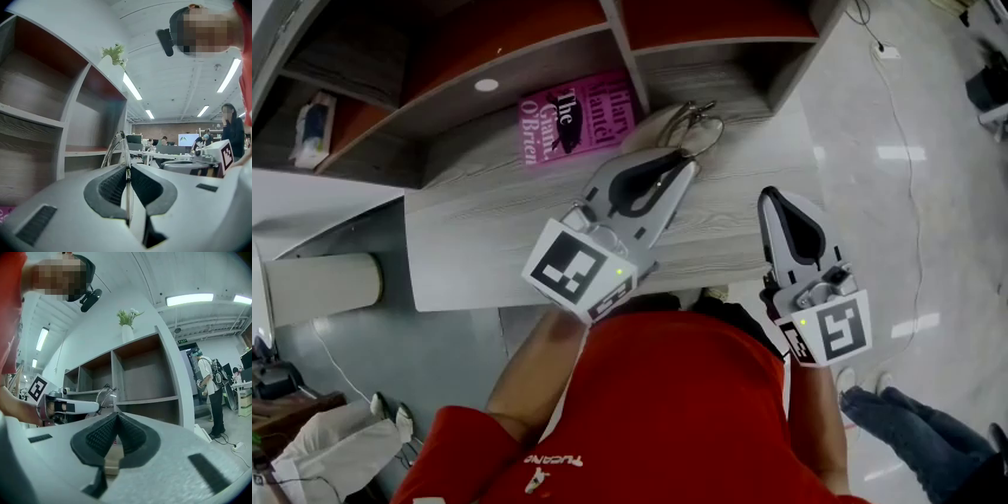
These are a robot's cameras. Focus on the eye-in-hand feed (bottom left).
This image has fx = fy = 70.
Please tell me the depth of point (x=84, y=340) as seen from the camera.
Its depth is about 84.1 cm.
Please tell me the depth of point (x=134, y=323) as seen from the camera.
Its depth is about 53.2 cm.
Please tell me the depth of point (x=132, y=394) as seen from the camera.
Its depth is about 43.0 cm.
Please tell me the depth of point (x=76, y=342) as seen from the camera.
Its depth is about 95.6 cm.
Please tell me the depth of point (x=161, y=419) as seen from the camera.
Its depth is about 33.9 cm.
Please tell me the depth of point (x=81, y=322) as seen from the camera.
Its depth is about 112.9 cm.
